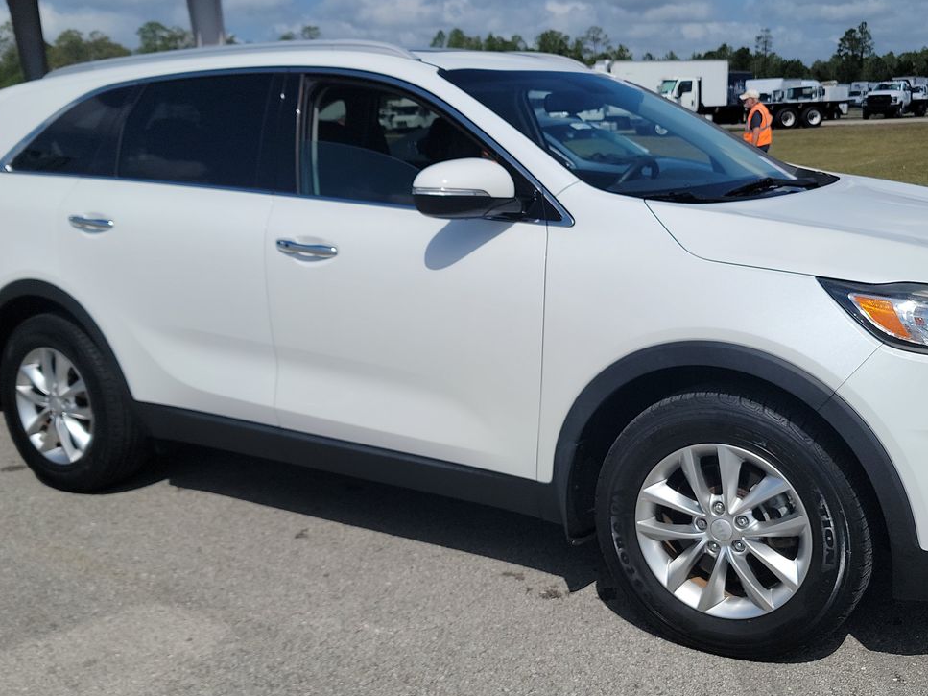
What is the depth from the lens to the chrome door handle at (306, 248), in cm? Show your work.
Opposite edges: (275, 246), (338, 252)
Physical span parallel to the image plane ≈ 19.6 cm
Span in the image = √((338 - 275)² + (252 - 246)²) = 63 px
Focal length ≈ 1060 px
Distance = focal length × physical span / span in the image = 1060 × 19.6 / 63 = 329.8 cm
